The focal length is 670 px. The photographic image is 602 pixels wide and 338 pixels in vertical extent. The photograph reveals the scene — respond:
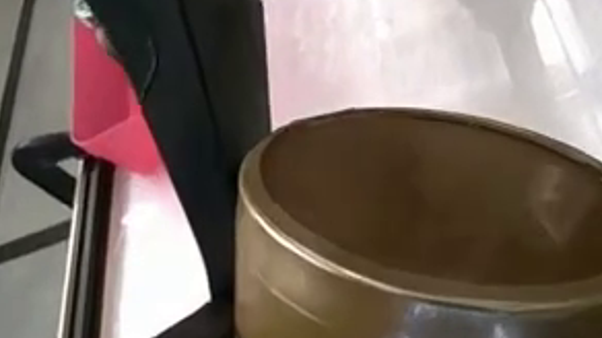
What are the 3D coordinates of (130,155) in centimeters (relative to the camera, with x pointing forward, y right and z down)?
(56.9, -13.9, -1.0)

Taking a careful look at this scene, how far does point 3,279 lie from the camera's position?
6.661ft

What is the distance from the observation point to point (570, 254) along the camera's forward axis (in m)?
0.098

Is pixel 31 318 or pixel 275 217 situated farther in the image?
pixel 31 318

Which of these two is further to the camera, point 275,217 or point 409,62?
point 409,62

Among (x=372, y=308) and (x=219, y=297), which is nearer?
(x=372, y=308)

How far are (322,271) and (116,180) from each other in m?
0.559

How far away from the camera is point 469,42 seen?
49.7cm

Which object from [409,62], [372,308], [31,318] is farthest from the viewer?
[31,318]

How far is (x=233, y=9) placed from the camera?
10.8 cm

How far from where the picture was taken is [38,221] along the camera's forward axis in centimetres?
209.1

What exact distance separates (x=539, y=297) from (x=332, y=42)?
0.515 meters

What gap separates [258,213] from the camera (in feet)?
0.263

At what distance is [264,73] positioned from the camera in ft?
0.387

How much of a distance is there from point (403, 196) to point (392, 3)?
0.469m

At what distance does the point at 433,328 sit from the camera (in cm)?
6.9

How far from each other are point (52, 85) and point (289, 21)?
2.042 metres

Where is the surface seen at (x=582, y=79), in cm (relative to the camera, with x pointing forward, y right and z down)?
(43.2, 18.7, -5.9)

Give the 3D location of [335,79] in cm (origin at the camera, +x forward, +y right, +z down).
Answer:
(54.3, 2.9, -7.1)

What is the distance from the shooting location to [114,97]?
0.625 meters

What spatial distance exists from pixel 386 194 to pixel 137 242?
0.467 metres

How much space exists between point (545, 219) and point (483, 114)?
366 millimetres

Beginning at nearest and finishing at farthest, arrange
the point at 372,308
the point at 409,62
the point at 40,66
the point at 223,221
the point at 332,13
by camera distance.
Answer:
1. the point at 372,308
2. the point at 223,221
3. the point at 409,62
4. the point at 332,13
5. the point at 40,66
